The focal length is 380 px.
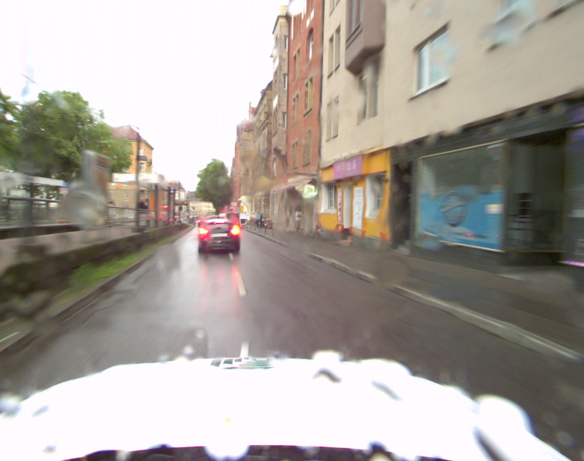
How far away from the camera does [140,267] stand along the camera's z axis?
36.3 ft

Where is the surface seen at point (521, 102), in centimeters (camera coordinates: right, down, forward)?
(429, -244, 791)

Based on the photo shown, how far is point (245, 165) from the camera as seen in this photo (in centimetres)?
6170

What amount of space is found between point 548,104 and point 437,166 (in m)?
4.74

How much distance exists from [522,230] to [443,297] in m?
3.74

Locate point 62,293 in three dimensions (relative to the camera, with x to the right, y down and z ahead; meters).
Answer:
(-3.92, 1.06, 6.04)

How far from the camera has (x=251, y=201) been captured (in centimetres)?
5727

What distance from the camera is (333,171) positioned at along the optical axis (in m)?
18.8

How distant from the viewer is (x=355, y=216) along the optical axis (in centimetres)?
1669

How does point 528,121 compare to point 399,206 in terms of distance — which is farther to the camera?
point 399,206

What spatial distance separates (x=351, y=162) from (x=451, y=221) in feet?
22.1

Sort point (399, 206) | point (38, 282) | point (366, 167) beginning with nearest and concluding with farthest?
point (38, 282) < point (399, 206) < point (366, 167)

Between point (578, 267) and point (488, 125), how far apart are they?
3607mm

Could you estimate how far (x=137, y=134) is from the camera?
13.7 metres

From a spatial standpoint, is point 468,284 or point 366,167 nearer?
point 468,284

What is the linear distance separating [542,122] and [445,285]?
350cm

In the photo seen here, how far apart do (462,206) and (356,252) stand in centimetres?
505

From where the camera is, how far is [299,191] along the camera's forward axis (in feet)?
88.5

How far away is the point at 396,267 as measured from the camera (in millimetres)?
10370

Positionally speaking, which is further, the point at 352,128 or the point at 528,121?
the point at 352,128

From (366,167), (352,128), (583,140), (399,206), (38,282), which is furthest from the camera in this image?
(352,128)

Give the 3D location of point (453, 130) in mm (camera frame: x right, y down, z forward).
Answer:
(3882, -2469, 9990)

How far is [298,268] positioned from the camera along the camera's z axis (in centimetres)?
1165
